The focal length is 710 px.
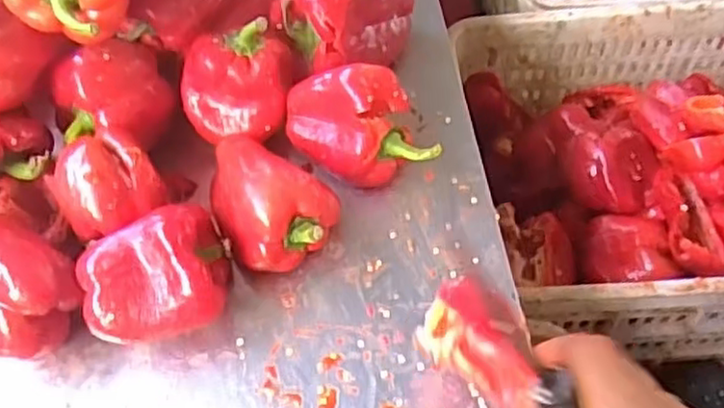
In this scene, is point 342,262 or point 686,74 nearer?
point 342,262

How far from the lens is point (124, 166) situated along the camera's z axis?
0.504 metres

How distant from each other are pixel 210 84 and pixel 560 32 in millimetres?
443

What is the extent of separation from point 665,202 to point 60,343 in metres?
0.555

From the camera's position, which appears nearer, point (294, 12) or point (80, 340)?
point (80, 340)

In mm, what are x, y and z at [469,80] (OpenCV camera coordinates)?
(124, -143, 818)

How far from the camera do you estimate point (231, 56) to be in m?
0.549

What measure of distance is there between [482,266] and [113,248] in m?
0.263

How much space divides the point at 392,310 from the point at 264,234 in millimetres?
109

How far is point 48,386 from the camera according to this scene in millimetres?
496

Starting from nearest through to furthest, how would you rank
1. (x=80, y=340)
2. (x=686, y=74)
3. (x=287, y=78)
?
(x=80, y=340)
(x=287, y=78)
(x=686, y=74)

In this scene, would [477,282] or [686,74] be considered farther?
[686,74]

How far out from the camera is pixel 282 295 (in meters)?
0.528

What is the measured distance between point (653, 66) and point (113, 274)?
70.1cm

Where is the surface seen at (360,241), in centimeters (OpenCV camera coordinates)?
(-0.1, 2.9, 54.8)

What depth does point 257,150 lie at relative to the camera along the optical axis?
1.728 feet

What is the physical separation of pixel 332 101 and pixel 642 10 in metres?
0.447

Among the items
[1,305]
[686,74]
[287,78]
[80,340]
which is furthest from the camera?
[686,74]

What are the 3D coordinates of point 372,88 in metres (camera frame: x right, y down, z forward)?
(0.008, -0.087, 0.532)

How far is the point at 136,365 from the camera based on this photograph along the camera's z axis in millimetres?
500

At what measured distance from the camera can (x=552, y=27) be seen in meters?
0.803

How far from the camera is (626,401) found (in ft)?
1.074

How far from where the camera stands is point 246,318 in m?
0.518
